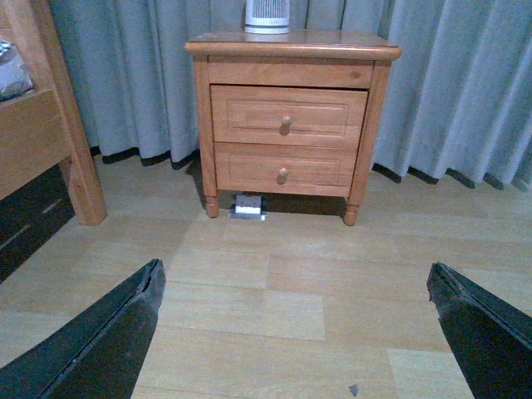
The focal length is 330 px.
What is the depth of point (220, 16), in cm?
88.2
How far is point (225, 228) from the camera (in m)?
0.978
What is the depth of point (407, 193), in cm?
115.8
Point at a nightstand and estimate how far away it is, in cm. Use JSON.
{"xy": [291, 103], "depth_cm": 79.3}
